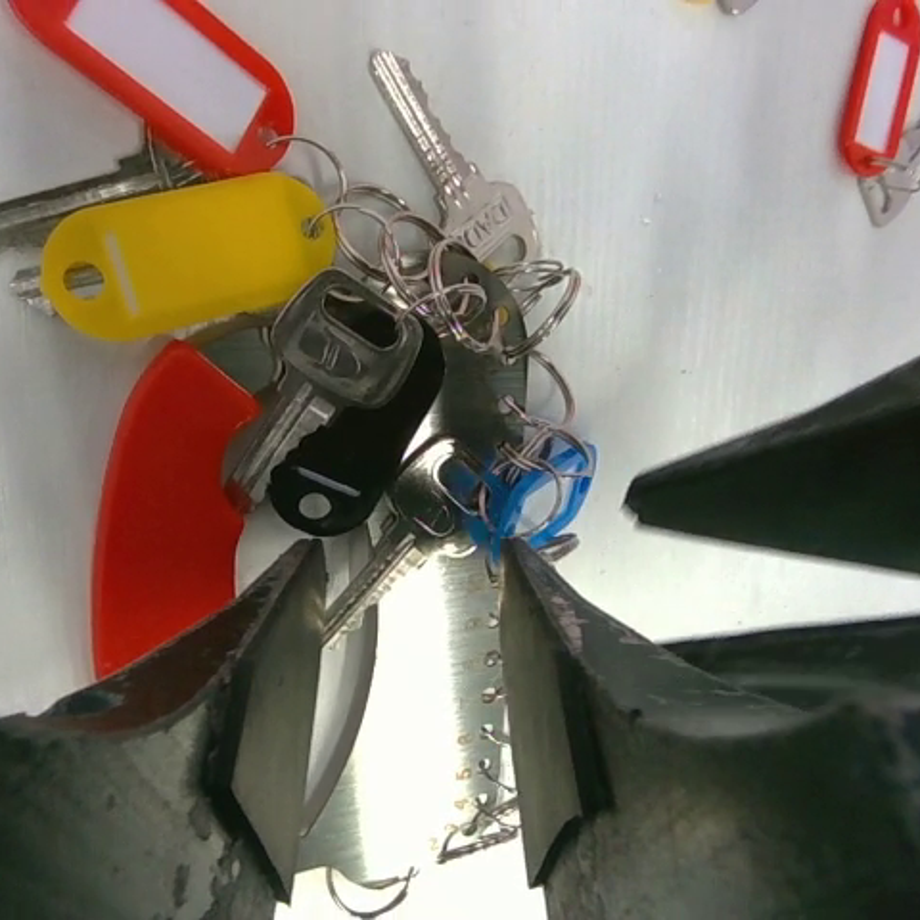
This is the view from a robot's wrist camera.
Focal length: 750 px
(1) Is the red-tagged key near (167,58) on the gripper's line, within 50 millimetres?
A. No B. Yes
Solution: A. No
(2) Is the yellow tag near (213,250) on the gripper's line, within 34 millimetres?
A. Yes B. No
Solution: B. No
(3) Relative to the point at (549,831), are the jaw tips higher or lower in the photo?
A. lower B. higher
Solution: B. higher
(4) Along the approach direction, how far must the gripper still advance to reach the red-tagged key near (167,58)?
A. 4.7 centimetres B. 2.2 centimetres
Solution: A. 4.7 centimetres
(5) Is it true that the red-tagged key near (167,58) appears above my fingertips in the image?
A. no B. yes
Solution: B. yes
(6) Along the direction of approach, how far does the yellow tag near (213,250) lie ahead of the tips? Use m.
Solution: 0.024 metres
